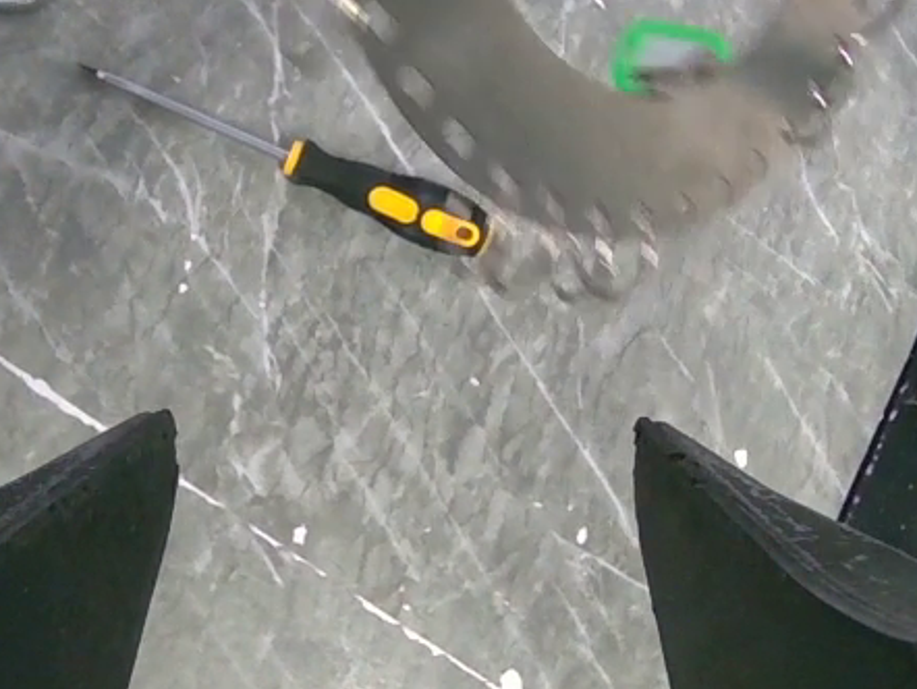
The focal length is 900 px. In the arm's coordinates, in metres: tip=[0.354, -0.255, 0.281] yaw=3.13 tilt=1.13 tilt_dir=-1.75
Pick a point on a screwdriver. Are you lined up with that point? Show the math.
Screwdriver: at (432, 218)
Where the gripper would land, going straight down: (226, 487)
Gap right in the picture ≈ 0.083 m
Gap up in the picture ≈ 0.124 m
Picture right, in the arm's axes = (cos(yaw), sin(yaw)) = (cos(3.13), sin(3.13)) = (-1.000, 0.012)
Picture up, in the arm's axes = (-sin(yaw), cos(yaw)) = (-0.012, -1.000)
Move = gap right * picture right + gap up * picture up = 0.083 * (-1.000, 0.012) + 0.124 * (-0.012, -1.000) = (-0.084, -0.123) m
New position = tip + move = (0.354, -0.255) + (-0.084, -0.123) = (0.270, -0.378) m
Length of the move = sqrt((-0.084)^2 + (-0.123)^2) = 0.149 m
Lined up (within 0.02 m)? 0.149 >= 0.02, so no
